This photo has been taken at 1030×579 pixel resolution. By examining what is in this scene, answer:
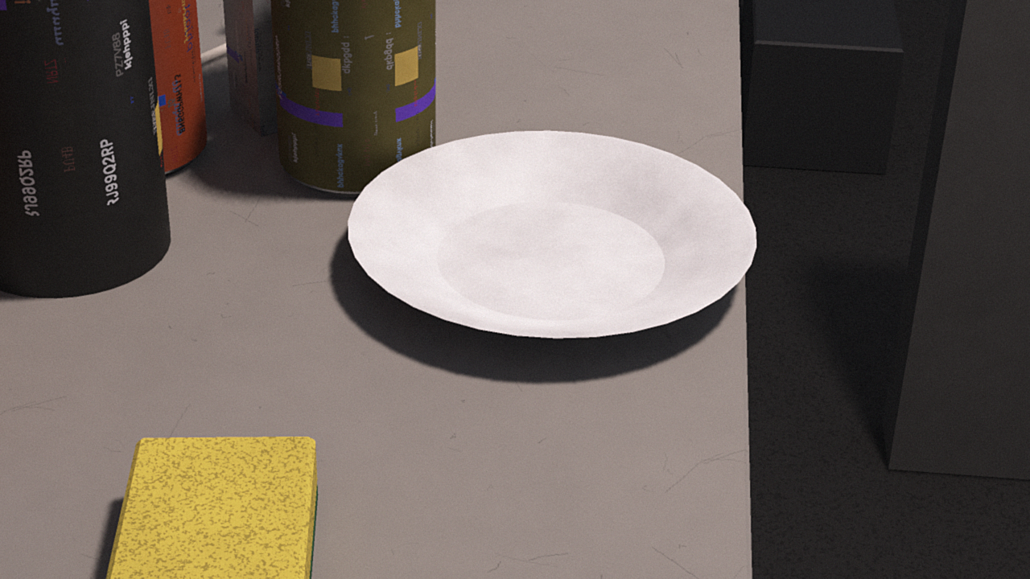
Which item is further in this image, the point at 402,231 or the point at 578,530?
the point at 402,231

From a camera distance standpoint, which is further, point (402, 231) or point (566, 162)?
point (566, 162)

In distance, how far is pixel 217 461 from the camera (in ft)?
2.019

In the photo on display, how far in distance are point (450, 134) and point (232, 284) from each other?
166mm

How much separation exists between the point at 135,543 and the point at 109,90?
0.213 meters

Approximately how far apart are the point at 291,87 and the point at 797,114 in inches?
81.08

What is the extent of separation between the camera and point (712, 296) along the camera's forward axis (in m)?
0.722

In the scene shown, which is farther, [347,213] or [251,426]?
[347,213]

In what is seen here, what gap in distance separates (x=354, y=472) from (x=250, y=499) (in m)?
0.063

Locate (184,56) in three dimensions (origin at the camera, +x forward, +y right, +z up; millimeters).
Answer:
(816, -150, 106)

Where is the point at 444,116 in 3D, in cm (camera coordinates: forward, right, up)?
(89.8, -3.5, 8.7)

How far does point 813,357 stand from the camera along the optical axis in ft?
7.853

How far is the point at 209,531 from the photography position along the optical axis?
584mm

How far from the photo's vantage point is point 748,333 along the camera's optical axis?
8.003 feet

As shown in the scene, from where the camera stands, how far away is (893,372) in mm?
2199

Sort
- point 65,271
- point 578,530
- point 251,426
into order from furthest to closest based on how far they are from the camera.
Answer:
point 65,271
point 251,426
point 578,530

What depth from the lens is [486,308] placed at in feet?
2.432

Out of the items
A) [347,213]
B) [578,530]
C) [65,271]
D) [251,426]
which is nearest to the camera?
[578,530]

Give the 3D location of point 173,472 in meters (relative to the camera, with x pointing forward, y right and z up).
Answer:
(0.610, -0.116, -0.062)

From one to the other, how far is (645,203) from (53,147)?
0.859 ft

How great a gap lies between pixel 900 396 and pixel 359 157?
1.431 metres

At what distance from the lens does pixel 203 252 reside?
2.567ft

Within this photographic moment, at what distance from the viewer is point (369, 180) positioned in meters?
0.818
